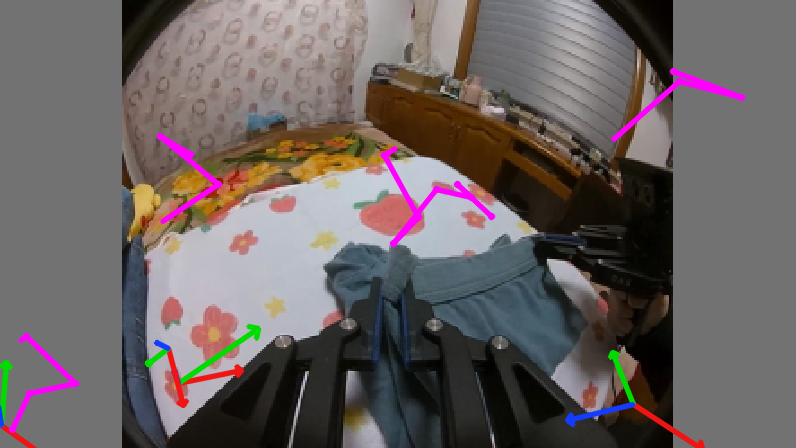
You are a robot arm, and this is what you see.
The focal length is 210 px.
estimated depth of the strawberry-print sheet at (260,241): 181 millimetres
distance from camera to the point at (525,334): 135 millimetres
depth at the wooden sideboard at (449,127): 1259 millimetres
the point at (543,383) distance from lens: 42 millimetres
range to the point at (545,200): 1145 millimetres
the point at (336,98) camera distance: 1556 millimetres
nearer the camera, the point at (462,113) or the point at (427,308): the point at (427,308)
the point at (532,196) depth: 1238 millimetres
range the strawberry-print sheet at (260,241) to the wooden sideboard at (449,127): 1387 millimetres
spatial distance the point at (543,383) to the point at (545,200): 1495 millimetres
